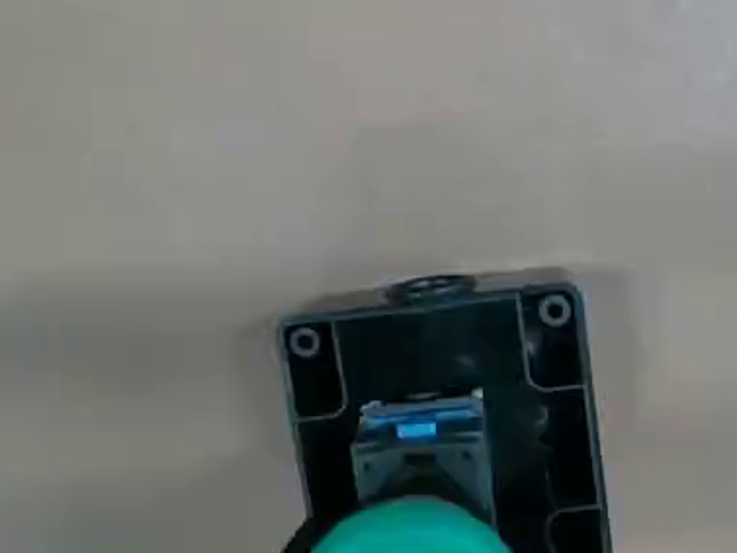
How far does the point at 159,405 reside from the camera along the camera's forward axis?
0.738 feet

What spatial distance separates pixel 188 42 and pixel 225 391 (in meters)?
0.096

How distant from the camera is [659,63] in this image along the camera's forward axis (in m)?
0.188

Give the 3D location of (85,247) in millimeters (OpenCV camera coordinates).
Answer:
(-78, -8, 223)

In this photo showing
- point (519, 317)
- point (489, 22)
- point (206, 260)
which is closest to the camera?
point (519, 317)

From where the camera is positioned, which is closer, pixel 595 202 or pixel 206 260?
pixel 595 202

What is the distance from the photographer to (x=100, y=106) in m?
0.217

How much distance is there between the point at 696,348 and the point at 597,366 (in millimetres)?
27

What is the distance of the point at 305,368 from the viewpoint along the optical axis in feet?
0.604

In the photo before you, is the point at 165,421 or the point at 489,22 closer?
the point at 489,22

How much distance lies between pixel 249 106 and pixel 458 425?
103mm

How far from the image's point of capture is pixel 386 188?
0.205 metres

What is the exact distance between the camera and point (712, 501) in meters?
0.200

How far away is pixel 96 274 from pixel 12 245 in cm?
2.5

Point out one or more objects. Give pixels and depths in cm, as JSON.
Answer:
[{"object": "small black block", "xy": [438, 385], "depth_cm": 17.8}]

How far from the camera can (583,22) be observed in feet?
0.624

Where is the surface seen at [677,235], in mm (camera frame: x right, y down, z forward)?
(82, -11, 193)

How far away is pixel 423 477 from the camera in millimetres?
155
